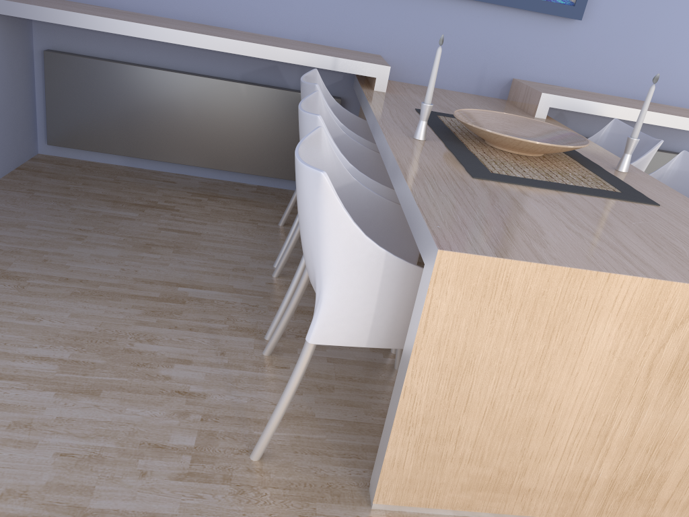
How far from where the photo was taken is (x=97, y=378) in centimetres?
175

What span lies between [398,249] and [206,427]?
76cm

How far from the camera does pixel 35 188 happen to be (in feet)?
9.65

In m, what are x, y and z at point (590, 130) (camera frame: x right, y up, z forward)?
(1.45, 0.75, 3.51)

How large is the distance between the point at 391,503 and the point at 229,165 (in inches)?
92.9

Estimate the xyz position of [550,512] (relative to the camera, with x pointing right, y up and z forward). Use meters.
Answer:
(0.53, -0.65, 1.53)

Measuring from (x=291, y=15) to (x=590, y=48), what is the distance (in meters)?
1.66

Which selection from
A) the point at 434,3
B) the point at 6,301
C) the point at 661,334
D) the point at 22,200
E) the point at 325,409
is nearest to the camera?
the point at 661,334

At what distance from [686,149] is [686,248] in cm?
252

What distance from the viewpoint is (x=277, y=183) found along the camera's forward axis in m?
3.54

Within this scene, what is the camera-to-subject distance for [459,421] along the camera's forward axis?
138 cm

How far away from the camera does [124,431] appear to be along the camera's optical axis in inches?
62.3

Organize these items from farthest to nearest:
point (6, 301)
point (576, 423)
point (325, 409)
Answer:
point (6, 301), point (325, 409), point (576, 423)

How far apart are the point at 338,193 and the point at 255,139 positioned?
173 centimetres

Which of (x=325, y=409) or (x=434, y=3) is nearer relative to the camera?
(x=325, y=409)

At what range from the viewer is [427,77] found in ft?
10.9

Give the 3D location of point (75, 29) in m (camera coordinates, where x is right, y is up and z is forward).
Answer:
(-1.41, 1.20, 3.13)

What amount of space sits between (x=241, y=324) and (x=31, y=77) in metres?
2.04

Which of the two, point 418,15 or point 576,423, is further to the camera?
point 418,15

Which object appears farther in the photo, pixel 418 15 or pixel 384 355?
pixel 418 15

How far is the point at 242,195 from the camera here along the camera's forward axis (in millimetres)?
3339

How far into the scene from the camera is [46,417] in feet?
5.18

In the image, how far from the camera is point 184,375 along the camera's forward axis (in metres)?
1.83
